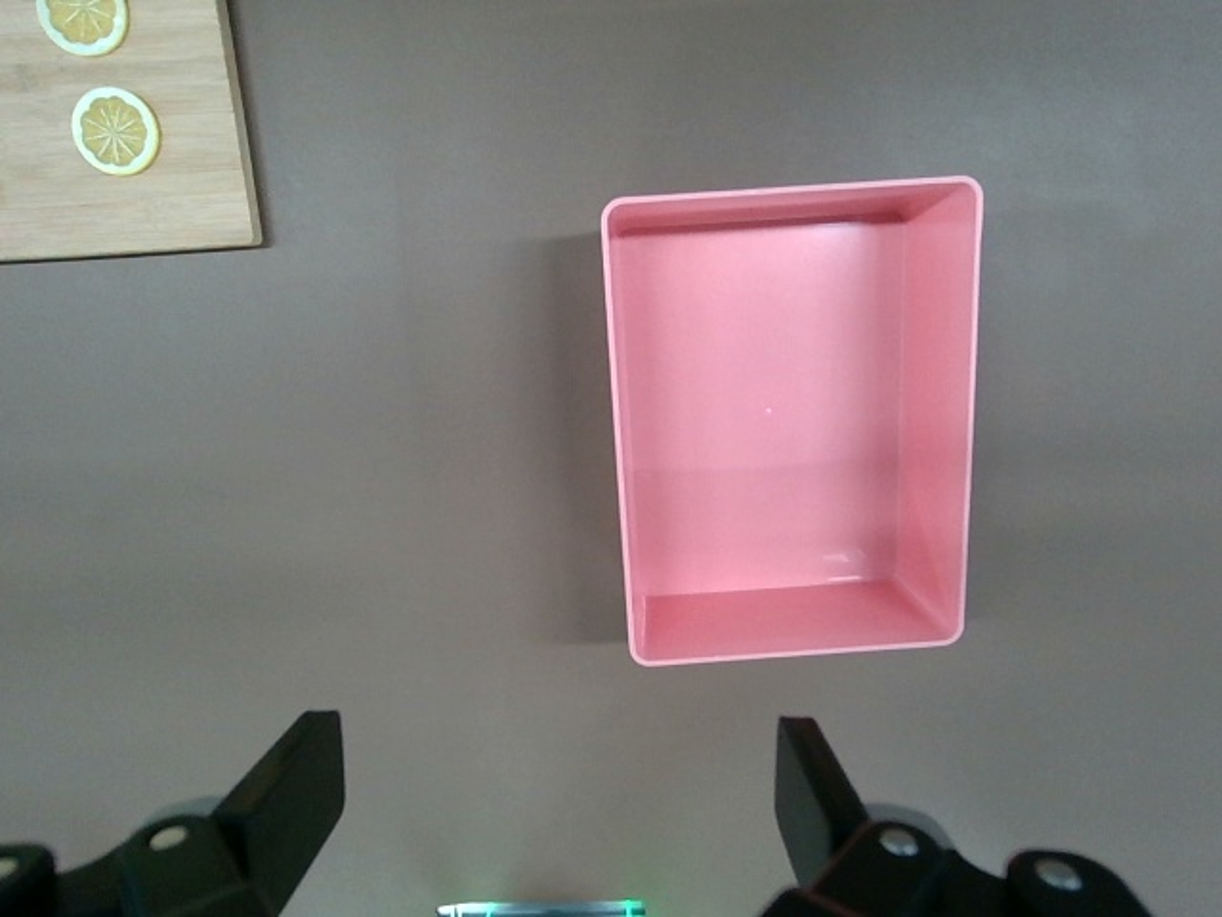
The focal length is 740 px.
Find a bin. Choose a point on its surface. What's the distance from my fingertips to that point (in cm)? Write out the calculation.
Where the fingertips would meet: at (567, 730), depth ≈ 16.4 cm
Bin: at (795, 421), depth ≈ 58.8 cm
Forward = object depth - fingertip depth = 58.8 - 16.4 = 42.4 cm
Right of the fingertips ≈ 15.3 cm
Down from the fingertips ≈ -9.2 cm
Straight-line distance = sqrt(forward^2 + right^2 + down^2) = sqrt(42.4^2 + 15.3^2 + (-9.2)^2) = 46.0 cm
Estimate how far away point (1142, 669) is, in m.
0.64
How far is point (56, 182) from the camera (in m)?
0.53
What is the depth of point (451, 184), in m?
0.55
